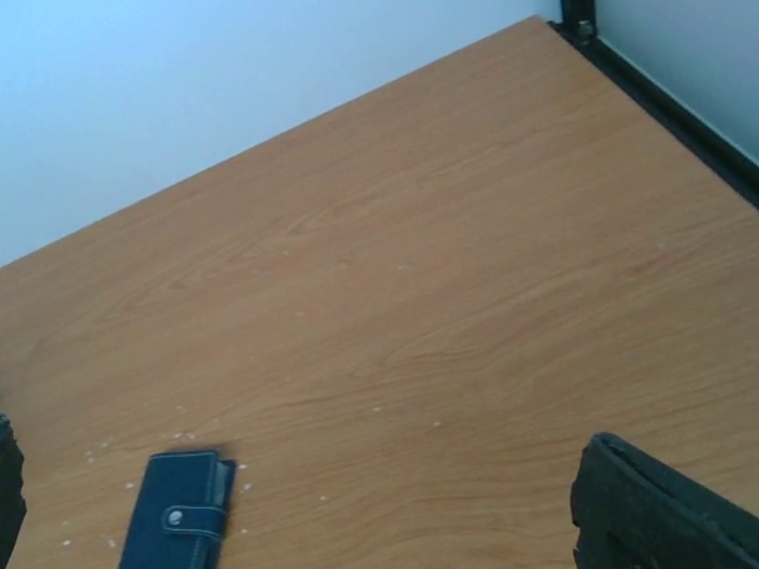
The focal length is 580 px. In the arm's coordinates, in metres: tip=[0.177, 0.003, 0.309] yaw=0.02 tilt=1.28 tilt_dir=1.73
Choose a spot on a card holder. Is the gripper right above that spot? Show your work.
Card holder: at (179, 521)
Spot straight below the gripper: below the image
Error right in the image ≈ -0.225 m
Error up in the image ≈ 0.109 m
Image right, in the arm's axes = (cos(yaw), sin(yaw)) = (cos(0.02), sin(0.02)) = (1.000, 0.020)
Image up, in the arm's axes = (-sin(yaw), cos(yaw)) = (-0.020, 1.000)
Move = error right · image right + error up · image up = -0.225 · (1.000, 0.020) + 0.109 · (-0.020, 1.000) = (-0.227, 0.104) m
Goal = tip + move = (0.177, 0.003) + (-0.227, 0.104) = (-0.050, 0.107) m
Length of the move = √((-0.227)² + 0.104²) = 0.250 m
Lined up (within 0.02 m)? 0.250 ≥ 0.02, so no
